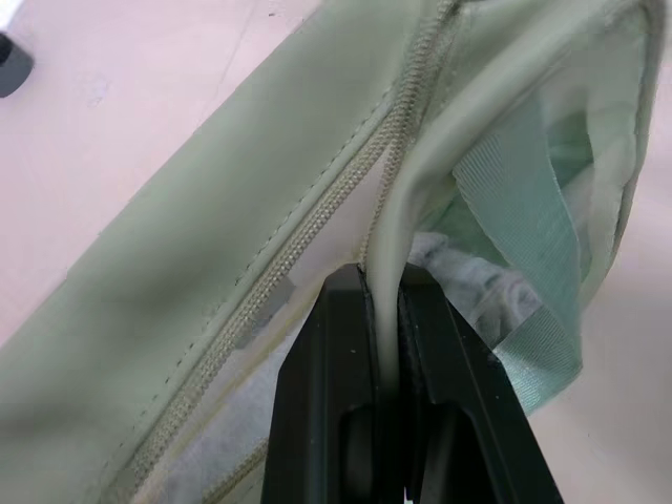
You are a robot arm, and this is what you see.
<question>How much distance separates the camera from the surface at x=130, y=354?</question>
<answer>84 millimetres</answer>
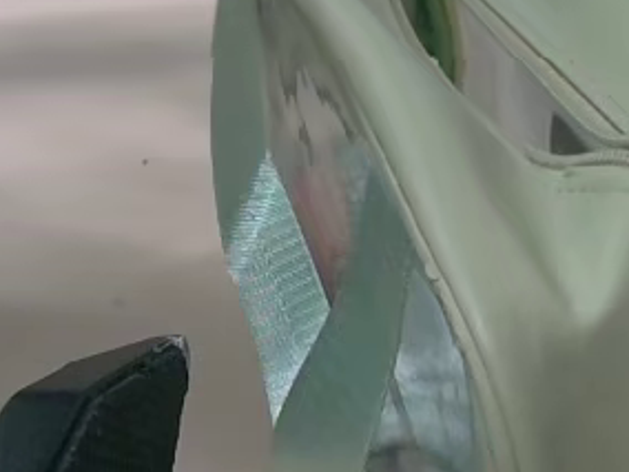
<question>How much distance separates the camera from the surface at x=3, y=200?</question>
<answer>384 millimetres</answer>
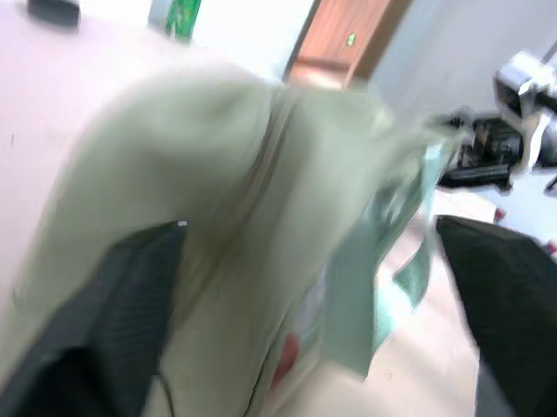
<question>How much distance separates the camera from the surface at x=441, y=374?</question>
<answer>270 millimetres</answer>
